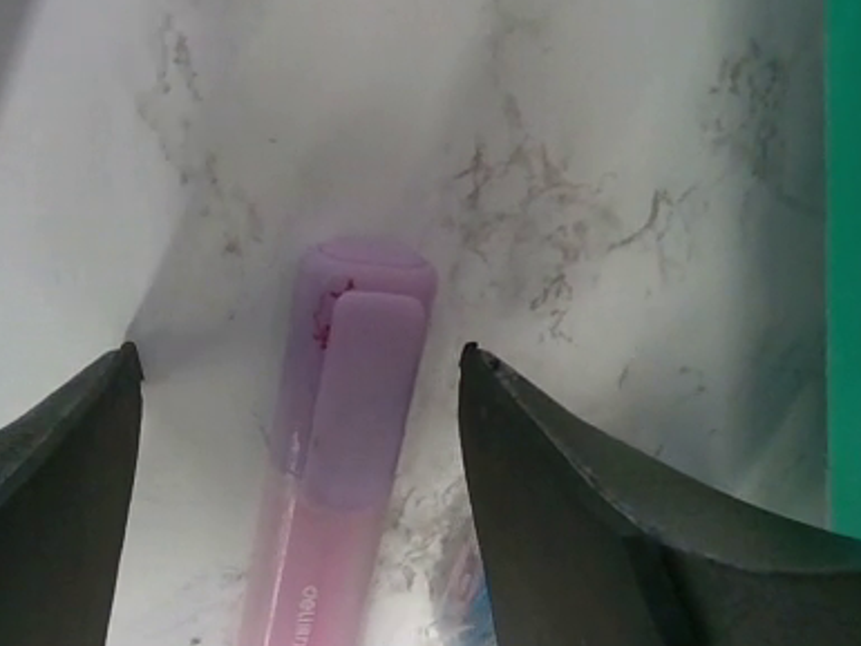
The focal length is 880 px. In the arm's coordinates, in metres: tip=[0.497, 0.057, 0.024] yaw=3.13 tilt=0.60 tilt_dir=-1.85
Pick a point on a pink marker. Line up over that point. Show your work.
Pink marker: at (365, 293)
Going straight down, the gripper lands at: (297, 374)
Gap right in the image ≈ 0.011 m
Gap up in the image ≈ 0.016 m
Image right, in the arm's axes = (cos(yaw), sin(yaw)) = (cos(3.13), sin(3.13)) = (-1.000, 0.012)
Image up, in the arm's axes = (-sin(yaw), cos(yaw)) = (-0.012, -1.000)
Move = gap right * image right + gap up * image up = 0.011 * (-1.000, 0.012) + 0.016 * (-0.012, -1.000) = (-0.011, -0.016) m
New position = tip + move = (0.497, 0.057) + (-0.011, -0.016) = (0.486, 0.041) m
Distance to move = sqrt((-0.011)^2 + (-0.016)^2) = 0.019 m
Lined up before the move (within 0.02 m)? 0.019 < 0.02, so yes
